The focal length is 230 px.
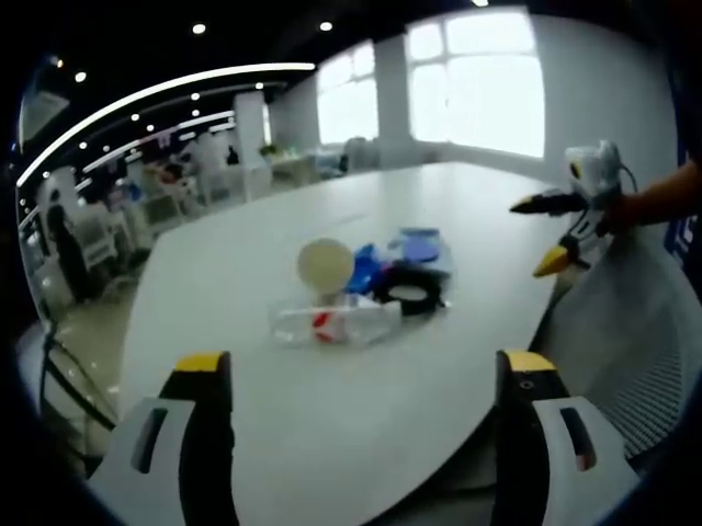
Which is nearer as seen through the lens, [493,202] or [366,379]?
[366,379]

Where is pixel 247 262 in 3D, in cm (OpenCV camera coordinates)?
(-26.8, 1.1, 50.9)

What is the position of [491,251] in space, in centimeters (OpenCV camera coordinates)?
(30.6, -1.5, 48.2)

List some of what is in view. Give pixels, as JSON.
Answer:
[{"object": "clear plastic bottle", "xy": [333, 322]}]

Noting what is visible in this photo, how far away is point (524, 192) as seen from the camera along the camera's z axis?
98.8 cm

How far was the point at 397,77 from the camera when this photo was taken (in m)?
2.453

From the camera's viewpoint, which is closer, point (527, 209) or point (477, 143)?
point (527, 209)

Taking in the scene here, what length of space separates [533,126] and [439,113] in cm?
118.7

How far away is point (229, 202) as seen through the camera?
2.018 m

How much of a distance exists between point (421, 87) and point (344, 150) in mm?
1345

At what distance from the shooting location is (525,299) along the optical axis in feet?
1.080

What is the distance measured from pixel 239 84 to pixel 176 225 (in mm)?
3921

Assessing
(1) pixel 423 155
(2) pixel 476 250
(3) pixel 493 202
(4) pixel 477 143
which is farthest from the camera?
(1) pixel 423 155

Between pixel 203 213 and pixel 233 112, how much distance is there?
4192mm

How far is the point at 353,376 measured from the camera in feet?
0.824

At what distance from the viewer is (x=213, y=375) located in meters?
0.071

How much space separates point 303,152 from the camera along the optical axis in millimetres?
3329

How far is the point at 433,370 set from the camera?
247 mm
